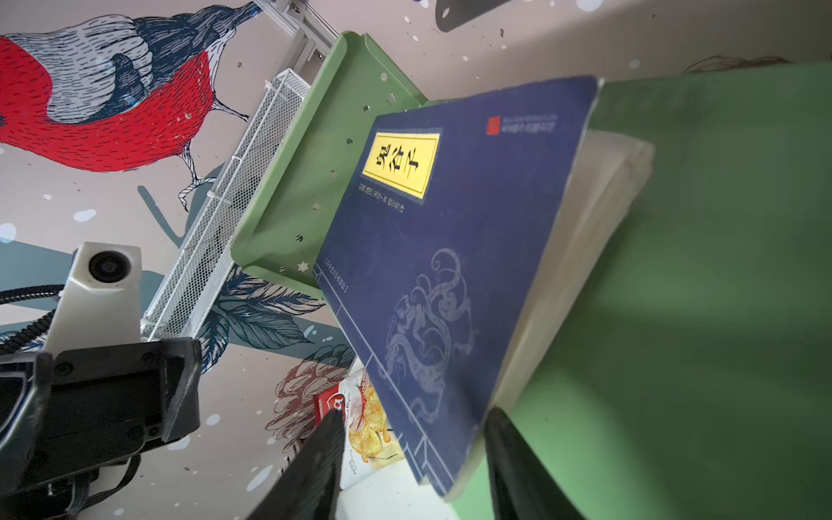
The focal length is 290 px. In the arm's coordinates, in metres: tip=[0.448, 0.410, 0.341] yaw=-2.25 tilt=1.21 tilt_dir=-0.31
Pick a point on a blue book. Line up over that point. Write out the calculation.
Blue book: pixel (452, 273)
Spot straight below the gripper: (452, 428)
Offset right in the picture ≈ 0.013 m
Offset up in the picture ≈ 0.051 m
Picture right, in the arm's axes = (cos(yaw), sin(yaw)) = (cos(-2.25), sin(-2.25)) = (-0.628, -0.778)
Picture up, in the arm's axes = (-sin(yaw), cos(yaw)) = (0.778, -0.628)
Move = offset right * picture right + offset up * picture up = 0.013 * (-0.628, -0.778) + 0.051 * (0.778, -0.628) = (0.032, -0.042) m
Target = tip + move = (0.448, 0.410) + (0.032, -0.042) = (0.480, 0.368) m
Distance to move = sqrt(0.032^2 + (-0.042)^2) = 0.053 m
Lined up before moving (within 0.02 m)? 0.053 >= 0.02, so no
